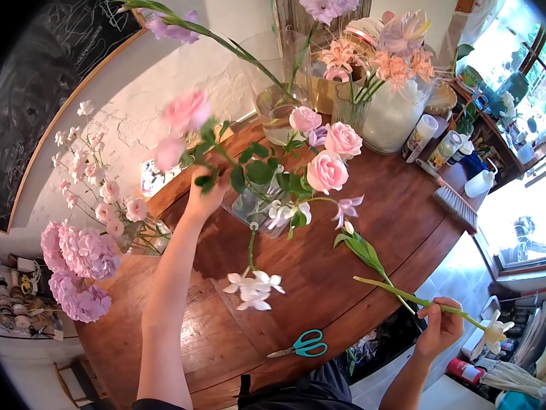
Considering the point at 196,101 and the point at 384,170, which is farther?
the point at 384,170

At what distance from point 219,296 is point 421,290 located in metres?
1.39

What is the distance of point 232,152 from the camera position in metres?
0.82

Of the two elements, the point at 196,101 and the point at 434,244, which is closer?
the point at 196,101

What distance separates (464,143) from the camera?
509mm

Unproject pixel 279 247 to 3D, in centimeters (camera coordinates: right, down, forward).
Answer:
(2.1, 13.4, 66.2)

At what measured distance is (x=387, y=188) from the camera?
667 mm

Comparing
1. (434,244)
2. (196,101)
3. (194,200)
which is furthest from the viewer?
(434,244)

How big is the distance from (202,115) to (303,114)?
189 mm

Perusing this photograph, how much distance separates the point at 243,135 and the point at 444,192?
82.5 centimetres

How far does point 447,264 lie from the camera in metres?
1.11

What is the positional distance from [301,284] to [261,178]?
0.43 meters

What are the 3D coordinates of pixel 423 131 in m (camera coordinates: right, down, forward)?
(0.473, -0.242, 0.512)

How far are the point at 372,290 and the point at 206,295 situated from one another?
55.3 centimetres

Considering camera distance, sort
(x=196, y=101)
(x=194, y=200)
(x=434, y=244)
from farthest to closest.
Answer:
(x=434, y=244) → (x=194, y=200) → (x=196, y=101)

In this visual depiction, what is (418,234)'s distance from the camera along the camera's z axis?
1.954ft

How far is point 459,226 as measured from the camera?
54.8 centimetres

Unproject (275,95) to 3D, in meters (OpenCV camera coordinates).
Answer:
(0.006, -0.431, 0.751)

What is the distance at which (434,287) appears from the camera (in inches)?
43.26

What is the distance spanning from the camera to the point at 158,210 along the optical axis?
2.667 ft

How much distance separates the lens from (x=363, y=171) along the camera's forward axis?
2.262 feet

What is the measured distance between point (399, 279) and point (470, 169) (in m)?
0.62
